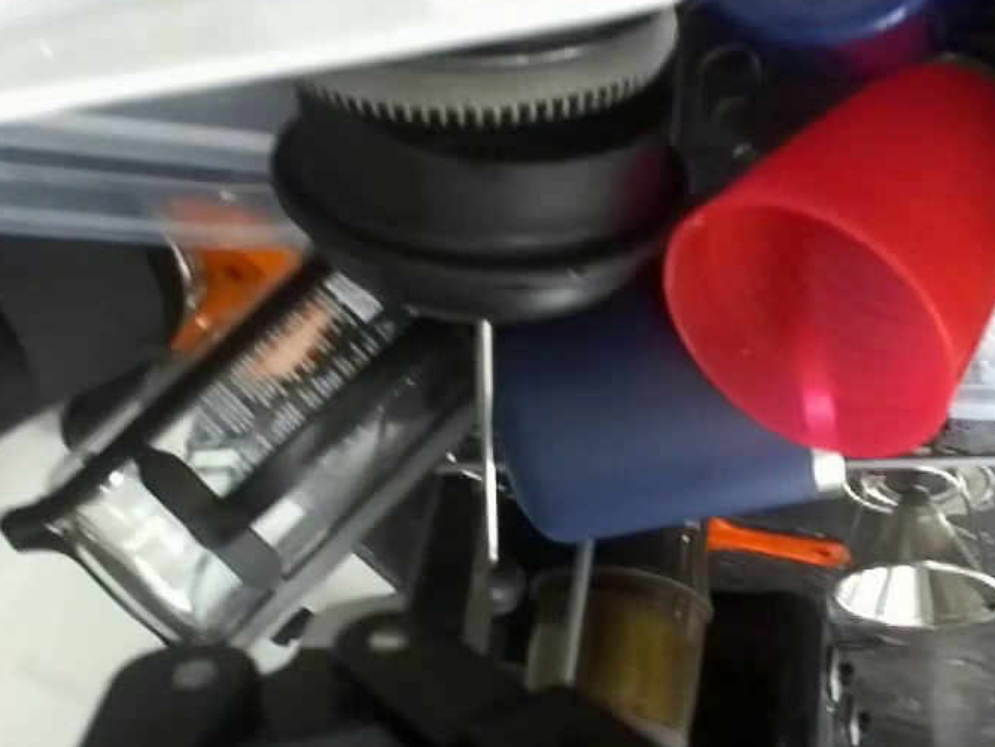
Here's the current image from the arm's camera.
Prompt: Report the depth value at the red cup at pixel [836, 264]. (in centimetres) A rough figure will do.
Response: 29 centimetres

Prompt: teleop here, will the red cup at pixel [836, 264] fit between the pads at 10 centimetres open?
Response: yes

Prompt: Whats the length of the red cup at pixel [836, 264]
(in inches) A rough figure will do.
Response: 4 inches

